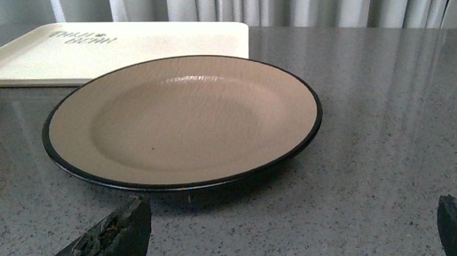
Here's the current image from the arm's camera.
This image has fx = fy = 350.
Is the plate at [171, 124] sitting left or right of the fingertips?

Left, I think.

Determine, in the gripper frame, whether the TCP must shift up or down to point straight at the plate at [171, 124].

Go down.

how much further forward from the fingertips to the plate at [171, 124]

That'd be 21.2 cm.

